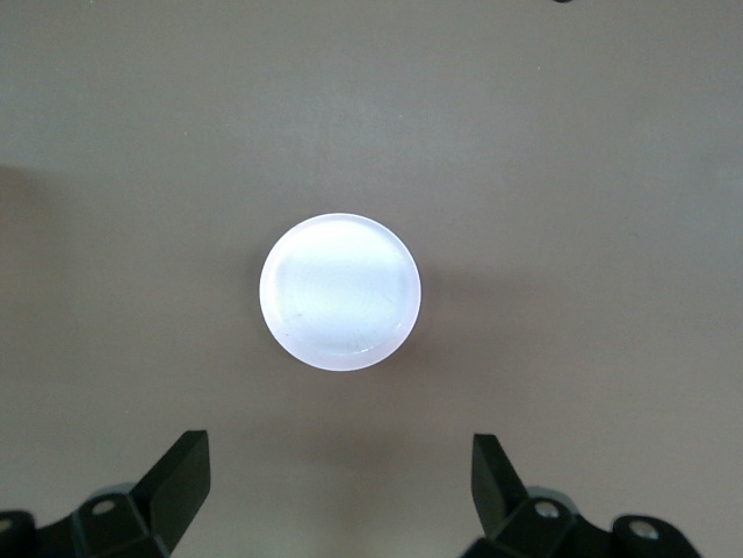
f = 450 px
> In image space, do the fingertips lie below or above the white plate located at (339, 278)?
below
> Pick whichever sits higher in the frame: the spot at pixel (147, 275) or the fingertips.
the spot at pixel (147, 275)
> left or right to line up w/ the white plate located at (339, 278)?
left
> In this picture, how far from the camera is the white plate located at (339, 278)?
21 inches
